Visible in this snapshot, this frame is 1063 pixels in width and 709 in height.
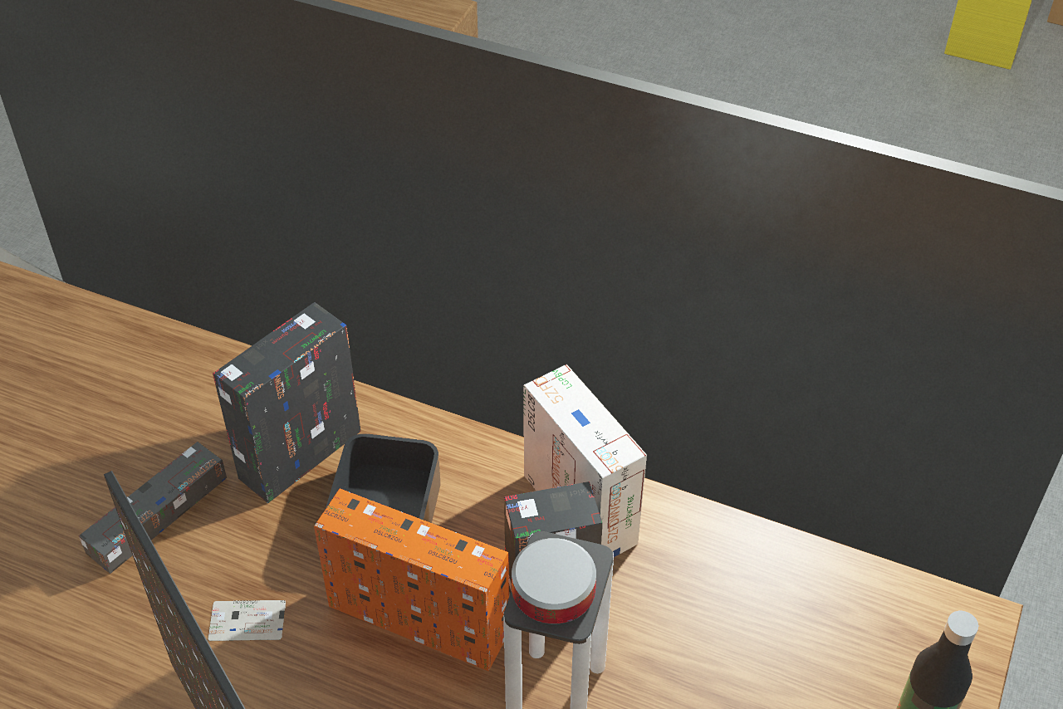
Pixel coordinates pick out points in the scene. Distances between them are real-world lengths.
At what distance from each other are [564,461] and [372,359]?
78.8cm

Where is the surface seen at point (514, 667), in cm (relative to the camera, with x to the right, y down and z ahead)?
(-1.8, 32.9, 150.8)

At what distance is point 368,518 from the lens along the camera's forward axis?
1.601m

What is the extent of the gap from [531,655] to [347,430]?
15.78 inches

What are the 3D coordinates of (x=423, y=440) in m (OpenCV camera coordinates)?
(-0.135, 0.108, 1.811)

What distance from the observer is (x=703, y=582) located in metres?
1.741

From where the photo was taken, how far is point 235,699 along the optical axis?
1.144 meters

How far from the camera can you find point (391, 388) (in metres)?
2.457

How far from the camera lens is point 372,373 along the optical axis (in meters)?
2.447

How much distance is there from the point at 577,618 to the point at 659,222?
67.2 centimetres

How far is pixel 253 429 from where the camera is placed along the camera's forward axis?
1.712 m

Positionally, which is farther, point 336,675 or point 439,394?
point 439,394

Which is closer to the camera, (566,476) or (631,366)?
(566,476)

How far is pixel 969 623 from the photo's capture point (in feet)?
4.711

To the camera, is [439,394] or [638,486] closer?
[638,486]

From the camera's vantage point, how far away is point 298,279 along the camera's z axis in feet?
7.702

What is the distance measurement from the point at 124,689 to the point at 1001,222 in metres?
1.158
